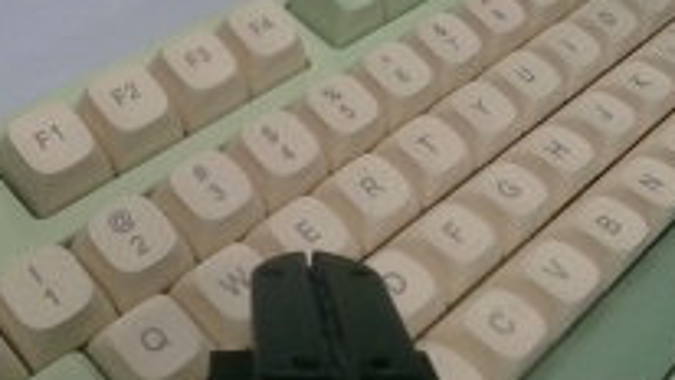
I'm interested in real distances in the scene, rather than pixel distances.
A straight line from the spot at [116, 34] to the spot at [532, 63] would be 11.9 centimetres long.
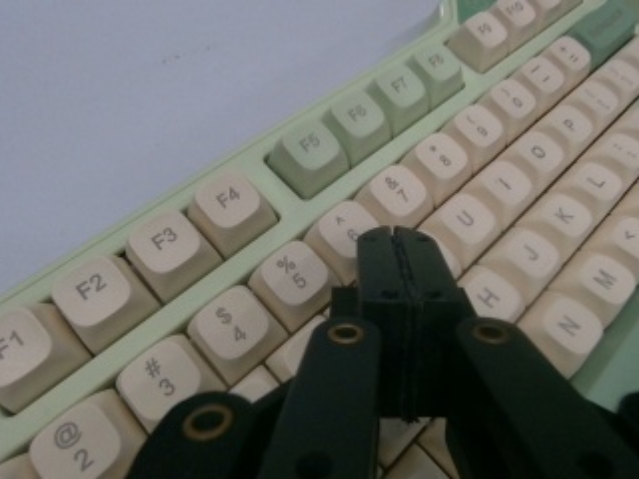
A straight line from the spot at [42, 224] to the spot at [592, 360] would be 17.8 centimetres long.
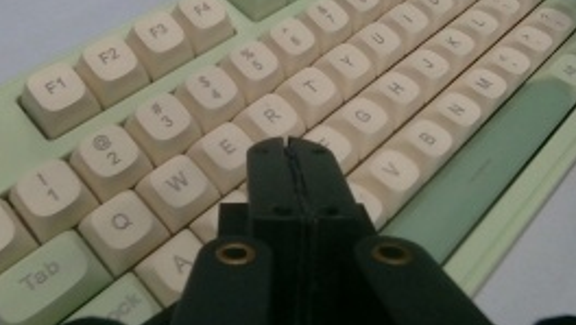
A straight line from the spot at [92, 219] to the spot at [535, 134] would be 14.6 centimetres long.
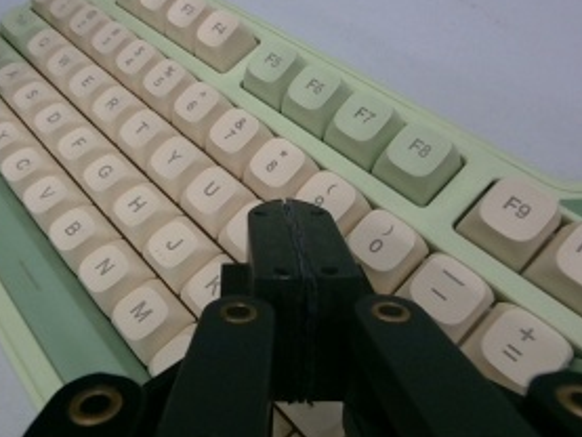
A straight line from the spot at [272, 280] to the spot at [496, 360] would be 5.9 centimetres long.
